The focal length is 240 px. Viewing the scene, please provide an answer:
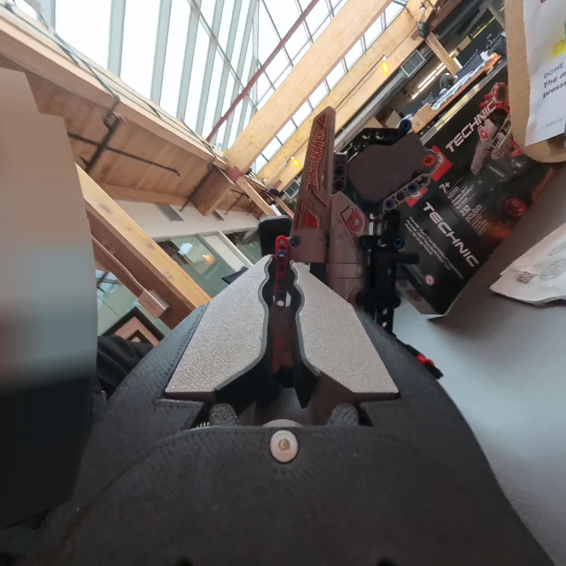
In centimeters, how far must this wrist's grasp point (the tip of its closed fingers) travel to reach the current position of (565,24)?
27.3

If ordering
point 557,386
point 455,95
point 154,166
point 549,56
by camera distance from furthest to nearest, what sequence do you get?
point 154,166
point 455,95
point 549,56
point 557,386

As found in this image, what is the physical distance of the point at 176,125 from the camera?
3765 millimetres

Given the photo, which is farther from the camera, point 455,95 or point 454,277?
point 455,95

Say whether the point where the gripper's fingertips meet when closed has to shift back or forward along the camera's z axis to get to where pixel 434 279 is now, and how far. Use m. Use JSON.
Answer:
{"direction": "forward", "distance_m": 0.094}

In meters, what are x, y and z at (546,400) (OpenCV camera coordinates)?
(0.147, 0.065, 0.133)

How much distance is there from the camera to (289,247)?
0.141 m

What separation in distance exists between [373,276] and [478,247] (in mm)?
203

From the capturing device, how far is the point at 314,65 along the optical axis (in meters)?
4.647

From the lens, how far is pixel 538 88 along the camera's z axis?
0.200 meters

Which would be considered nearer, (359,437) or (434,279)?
(359,437)

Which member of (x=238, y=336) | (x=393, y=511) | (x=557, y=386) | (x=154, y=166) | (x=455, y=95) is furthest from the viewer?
(x=154, y=166)

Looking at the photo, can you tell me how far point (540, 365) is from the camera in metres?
0.147

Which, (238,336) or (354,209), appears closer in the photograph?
(238,336)

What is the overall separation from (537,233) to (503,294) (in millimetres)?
90

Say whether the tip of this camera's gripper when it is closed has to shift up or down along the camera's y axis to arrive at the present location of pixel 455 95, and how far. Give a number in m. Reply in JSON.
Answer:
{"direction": "up", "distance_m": 1.875}

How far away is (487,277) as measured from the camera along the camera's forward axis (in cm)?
24.0

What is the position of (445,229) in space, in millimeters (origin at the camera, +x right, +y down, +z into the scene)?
(172, -56, 252)

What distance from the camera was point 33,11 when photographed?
7.091 ft

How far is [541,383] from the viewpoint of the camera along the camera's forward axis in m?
0.140

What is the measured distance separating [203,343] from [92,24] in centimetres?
476.1

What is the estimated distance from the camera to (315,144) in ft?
0.431

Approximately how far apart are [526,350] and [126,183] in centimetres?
493.2

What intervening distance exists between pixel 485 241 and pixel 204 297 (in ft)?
3.644

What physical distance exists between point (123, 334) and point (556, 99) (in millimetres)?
1069

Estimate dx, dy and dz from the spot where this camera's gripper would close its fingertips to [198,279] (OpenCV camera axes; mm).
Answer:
(-1563, -54, 4228)

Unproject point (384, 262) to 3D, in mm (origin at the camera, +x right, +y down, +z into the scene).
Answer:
(58, -12, 135)
